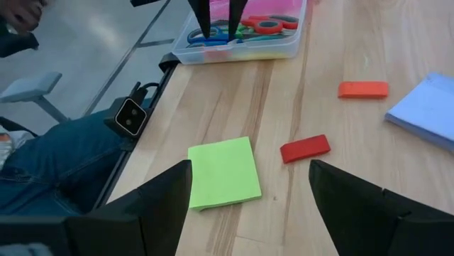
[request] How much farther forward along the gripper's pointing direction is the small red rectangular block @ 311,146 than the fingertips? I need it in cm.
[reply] 12.5 cm ahead.
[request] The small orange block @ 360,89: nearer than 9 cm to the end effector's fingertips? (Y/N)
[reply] N
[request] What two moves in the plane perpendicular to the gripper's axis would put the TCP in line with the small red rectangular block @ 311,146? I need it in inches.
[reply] Move 3.1 in to the right and 1.8 in down.
